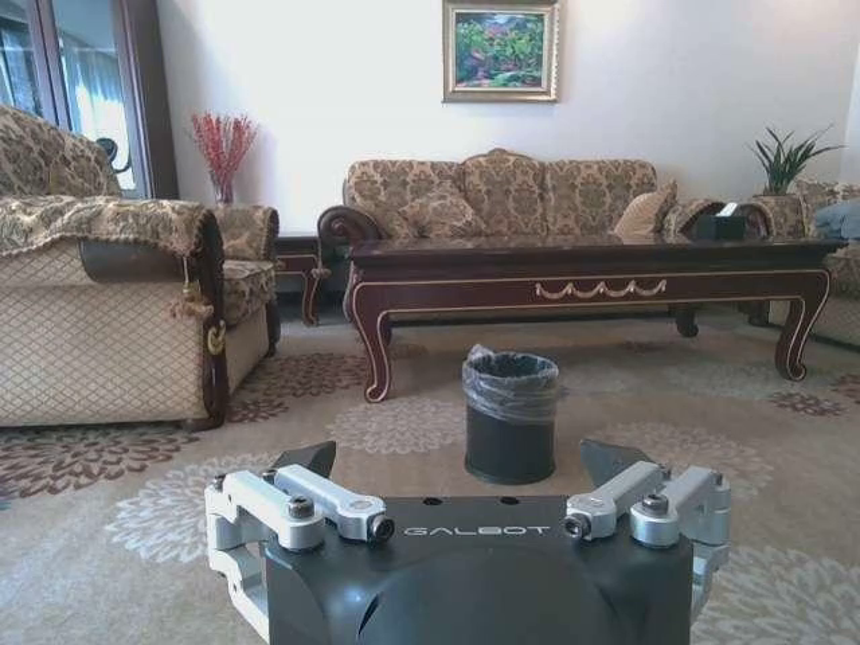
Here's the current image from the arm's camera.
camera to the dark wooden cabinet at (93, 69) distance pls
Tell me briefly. Roughly 3.043m from the viewpoint.
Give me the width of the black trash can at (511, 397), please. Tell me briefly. 0.205m wide.
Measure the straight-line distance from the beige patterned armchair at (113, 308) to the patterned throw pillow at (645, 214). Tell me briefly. Just about 2.794m.
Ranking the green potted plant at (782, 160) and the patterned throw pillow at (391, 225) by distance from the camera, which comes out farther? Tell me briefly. The green potted plant, by depth.
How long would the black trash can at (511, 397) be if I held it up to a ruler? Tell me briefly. Somewhere around 0.341m.
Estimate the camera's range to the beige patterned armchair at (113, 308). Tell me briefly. Maybe 1.437m.
